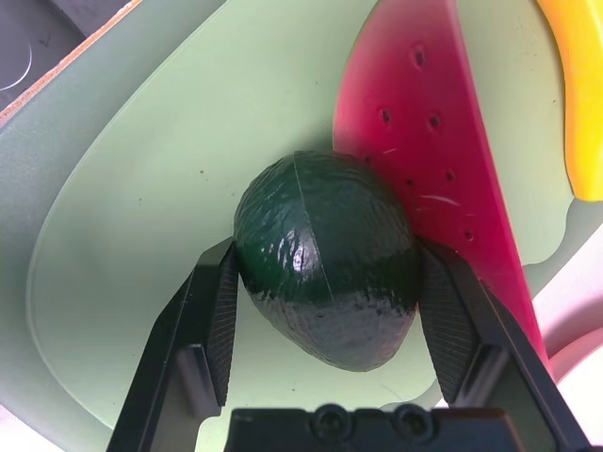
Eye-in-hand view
**Question:** If I drew a straight line from the surface at (117, 308) to the surface at (161, 277), how long would it be? Roughly is fine.
**Answer:** 2 centimetres

**Question:** Work out how far the surface at (332, 435) is from the camera's viewpoint. Roughly is fine.
**Answer:** 6 centimetres

**Question:** I want to know how far the dark green avocado is from the camera. Roughly is fine.
**Answer:** 10 centimetres

